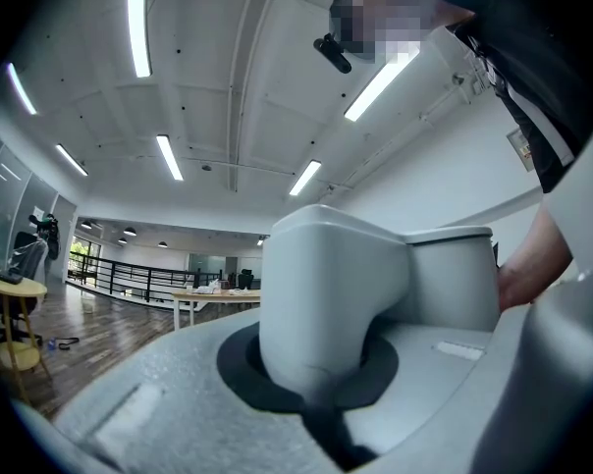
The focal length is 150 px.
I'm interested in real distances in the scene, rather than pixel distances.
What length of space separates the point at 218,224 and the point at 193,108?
2798 mm

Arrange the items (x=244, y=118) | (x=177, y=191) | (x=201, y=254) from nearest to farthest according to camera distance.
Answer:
(x=244, y=118) < (x=177, y=191) < (x=201, y=254)

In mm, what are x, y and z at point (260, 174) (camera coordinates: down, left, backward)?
(-1553, 891, -3432)

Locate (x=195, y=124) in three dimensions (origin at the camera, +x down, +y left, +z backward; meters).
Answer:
(-2.110, 1.913, -2.042)

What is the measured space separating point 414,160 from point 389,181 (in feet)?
2.13

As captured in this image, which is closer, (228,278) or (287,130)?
(287,130)

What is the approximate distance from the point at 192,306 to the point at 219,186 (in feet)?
11.10

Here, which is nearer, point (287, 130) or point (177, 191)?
point (287, 130)

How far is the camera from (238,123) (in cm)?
207.1

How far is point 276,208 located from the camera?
4551 millimetres

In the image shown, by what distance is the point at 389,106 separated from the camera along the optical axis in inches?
62.55

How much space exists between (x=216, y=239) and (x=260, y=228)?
2267 mm

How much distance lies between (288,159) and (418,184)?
2.63 meters

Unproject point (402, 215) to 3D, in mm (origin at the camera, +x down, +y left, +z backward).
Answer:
(-380, -1928, -2350)

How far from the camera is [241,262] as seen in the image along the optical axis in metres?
5.62

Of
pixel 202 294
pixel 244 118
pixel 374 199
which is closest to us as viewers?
pixel 202 294

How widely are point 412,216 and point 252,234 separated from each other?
382.0 centimetres

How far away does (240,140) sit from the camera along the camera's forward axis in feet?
8.00

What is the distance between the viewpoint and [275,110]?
1918 millimetres

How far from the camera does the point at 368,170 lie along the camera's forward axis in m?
2.93

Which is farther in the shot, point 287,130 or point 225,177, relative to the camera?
point 225,177

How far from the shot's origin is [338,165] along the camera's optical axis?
3042 mm

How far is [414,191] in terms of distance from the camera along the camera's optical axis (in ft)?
6.87
